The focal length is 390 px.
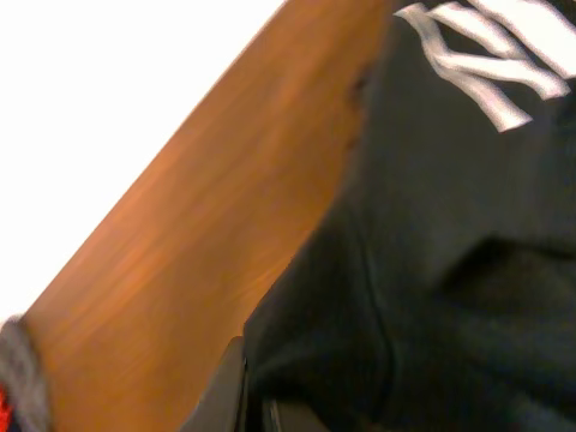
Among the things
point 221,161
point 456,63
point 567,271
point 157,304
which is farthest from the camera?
point 157,304

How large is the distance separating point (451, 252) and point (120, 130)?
1.336 ft

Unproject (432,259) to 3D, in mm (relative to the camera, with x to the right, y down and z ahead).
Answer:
(104, 32, 292)

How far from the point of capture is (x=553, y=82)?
28.1 centimetres

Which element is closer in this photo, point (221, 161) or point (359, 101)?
point (359, 101)

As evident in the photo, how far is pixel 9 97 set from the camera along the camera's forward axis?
374 mm

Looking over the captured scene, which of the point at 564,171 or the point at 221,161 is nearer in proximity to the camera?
the point at 564,171

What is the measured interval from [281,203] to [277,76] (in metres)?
0.14

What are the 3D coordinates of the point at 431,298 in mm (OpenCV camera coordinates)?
(102, 59, 288)

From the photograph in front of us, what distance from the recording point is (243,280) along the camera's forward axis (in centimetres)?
42.9

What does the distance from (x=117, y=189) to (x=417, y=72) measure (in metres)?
0.45

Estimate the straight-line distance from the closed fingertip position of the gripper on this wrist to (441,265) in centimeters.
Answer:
22.6

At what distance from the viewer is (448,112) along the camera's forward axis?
1.032 feet

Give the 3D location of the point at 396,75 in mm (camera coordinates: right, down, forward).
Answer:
(93, -122, 344)

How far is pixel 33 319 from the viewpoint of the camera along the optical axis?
2.382 feet

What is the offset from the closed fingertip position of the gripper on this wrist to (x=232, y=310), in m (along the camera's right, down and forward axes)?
(-0.055, 0.071, 0.340)

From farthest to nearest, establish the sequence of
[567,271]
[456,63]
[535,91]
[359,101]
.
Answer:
[359,101] → [456,63] → [535,91] → [567,271]

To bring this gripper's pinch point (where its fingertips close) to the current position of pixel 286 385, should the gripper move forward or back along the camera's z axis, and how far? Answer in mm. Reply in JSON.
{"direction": "back", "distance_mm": 27}

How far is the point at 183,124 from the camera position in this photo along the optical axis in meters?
0.51

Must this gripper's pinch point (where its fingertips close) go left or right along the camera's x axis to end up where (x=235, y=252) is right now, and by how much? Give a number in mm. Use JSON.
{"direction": "left", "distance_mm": 51}

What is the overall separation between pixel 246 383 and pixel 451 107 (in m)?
0.30

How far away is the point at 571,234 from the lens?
0.822 feet

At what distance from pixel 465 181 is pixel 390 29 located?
158 mm

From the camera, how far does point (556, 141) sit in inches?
10.49

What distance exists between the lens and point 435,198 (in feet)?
0.98

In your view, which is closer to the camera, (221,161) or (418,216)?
(418,216)

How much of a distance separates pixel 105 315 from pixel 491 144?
555 millimetres
